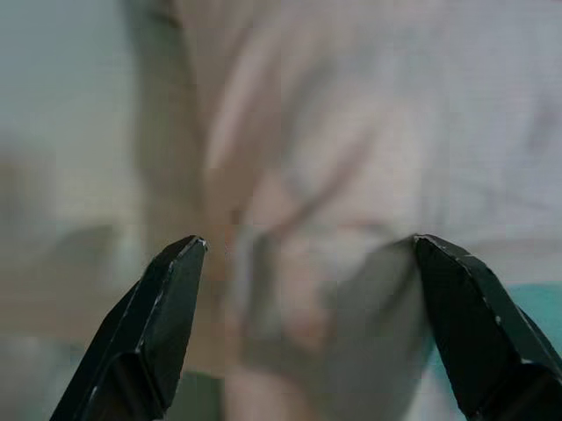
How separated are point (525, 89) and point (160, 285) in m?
0.114

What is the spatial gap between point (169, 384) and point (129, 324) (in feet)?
0.065

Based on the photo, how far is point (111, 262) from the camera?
0.620 ft

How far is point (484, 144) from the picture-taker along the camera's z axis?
10.7 cm

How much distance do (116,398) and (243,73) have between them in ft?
0.330

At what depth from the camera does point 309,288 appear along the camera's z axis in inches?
4.06

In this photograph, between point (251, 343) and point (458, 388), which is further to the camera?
point (251, 343)

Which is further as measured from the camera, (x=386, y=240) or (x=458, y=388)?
(x=386, y=240)

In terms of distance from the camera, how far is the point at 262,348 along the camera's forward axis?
0.344 feet

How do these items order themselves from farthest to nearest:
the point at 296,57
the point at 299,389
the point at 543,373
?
1. the point at 296,57
2. the point at 299,389
3. the point at 543,373

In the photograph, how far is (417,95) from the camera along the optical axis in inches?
4.04

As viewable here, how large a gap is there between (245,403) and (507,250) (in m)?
0.093

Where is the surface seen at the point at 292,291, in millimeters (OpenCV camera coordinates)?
(2, 24, 104)

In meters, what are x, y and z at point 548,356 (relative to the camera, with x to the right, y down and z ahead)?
(0.049, 0.028, 0.067)

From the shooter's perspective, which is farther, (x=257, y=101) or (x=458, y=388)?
(x=257, y=101)

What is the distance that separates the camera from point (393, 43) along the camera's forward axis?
106mm

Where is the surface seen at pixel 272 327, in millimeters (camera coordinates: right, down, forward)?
(-4, 34, 104)

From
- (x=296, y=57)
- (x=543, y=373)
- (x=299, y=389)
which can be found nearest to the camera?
(x=543, y=373)

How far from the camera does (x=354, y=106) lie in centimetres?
10.0

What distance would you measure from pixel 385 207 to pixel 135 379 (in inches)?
2.98

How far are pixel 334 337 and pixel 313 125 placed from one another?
6.0 cm

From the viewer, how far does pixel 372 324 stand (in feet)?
0.333

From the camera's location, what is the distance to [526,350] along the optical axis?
0.068 meters
